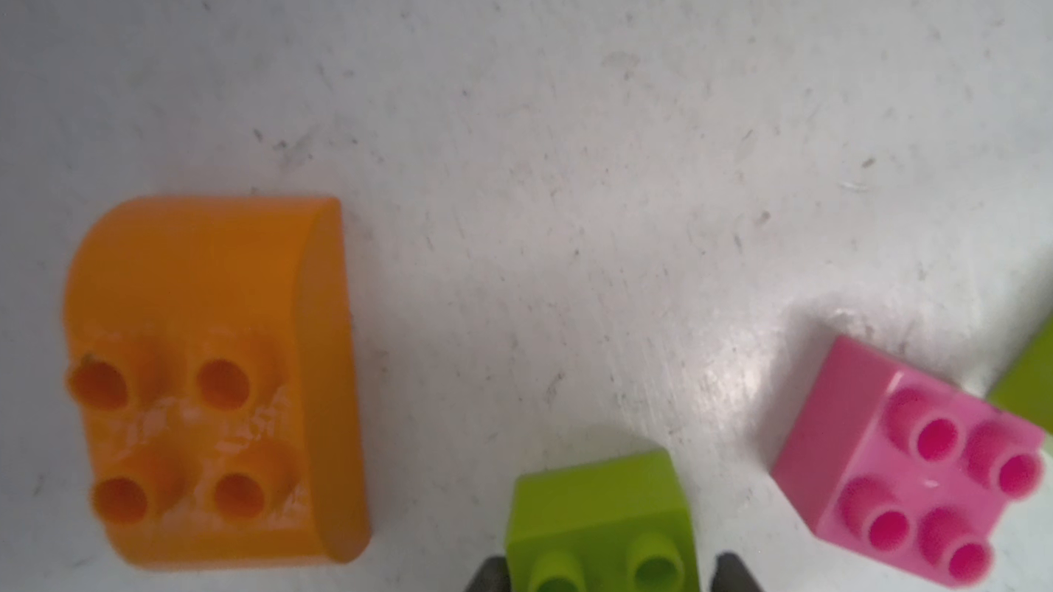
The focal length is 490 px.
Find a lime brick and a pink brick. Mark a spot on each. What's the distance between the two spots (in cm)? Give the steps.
Lime brick: pixel (600, 550), depth ~ 8.1 cm
Pink brick: pixel (905, 464), depth ~ 8.5 cm
Offset across the image ~ 5.4 cm
Depth offset = 8.5 - 8.1 = 0.4 cm
Distance = sqrt(offset across the image**2 + depth offset**2) = sqrt(5.4**2 + 0.4**2) = 5.4 cm
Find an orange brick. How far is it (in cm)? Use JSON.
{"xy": [207, 322], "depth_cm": 7.2}
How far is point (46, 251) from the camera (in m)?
0.09
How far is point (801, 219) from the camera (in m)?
0.09
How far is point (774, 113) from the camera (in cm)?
8.9
